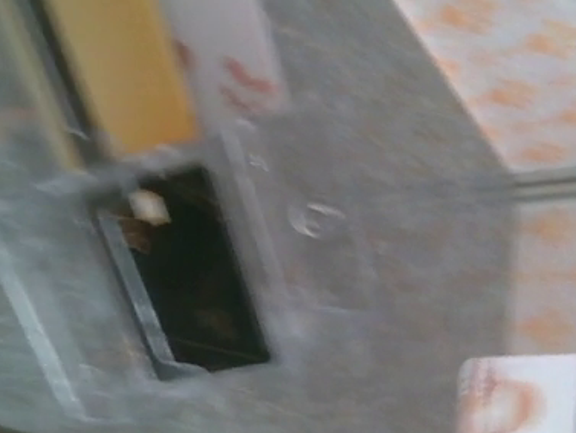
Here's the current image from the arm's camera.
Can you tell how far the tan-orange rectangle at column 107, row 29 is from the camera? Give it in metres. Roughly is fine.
0.22 metres
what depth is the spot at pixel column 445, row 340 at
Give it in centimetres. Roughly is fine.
58 centimetres
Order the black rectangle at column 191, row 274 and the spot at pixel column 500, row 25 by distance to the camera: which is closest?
the black rectangle at column 191, row 274
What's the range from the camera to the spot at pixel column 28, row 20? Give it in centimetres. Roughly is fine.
22 centimetres
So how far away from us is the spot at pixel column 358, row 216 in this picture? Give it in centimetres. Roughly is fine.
46 centimetres
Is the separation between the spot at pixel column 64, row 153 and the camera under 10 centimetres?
no
